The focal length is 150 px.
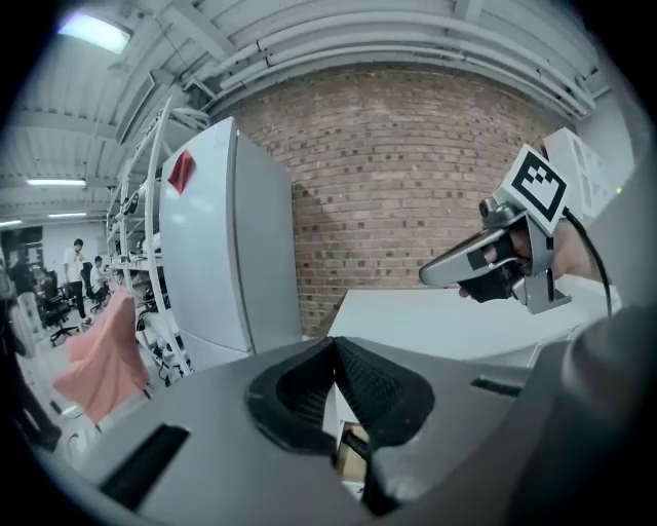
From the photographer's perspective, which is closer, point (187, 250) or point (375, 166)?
point (187, 250)

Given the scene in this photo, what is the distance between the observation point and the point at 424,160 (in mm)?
768

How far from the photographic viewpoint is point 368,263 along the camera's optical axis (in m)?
0.953

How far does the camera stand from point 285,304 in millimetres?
850

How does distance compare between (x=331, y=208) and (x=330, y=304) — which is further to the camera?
(x=330, y=304)

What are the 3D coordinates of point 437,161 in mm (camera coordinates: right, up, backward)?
(680, 622, -748)

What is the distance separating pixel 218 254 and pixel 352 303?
64.7 cm

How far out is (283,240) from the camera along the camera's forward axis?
2.768 ft

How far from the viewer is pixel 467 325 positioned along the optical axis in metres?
0.481

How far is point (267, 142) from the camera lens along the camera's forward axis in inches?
38.36

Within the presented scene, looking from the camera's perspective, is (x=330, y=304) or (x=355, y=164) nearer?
(x=355, y=164)

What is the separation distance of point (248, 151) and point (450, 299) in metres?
1.208

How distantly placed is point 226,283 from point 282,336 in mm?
489

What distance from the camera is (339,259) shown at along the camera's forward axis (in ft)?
3.247

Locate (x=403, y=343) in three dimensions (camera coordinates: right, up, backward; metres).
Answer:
(0.258, -0.281, -0.464)

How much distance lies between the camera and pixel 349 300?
832 millimetres

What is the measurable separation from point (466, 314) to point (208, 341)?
45.48 inches

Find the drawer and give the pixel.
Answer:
(354, 459)
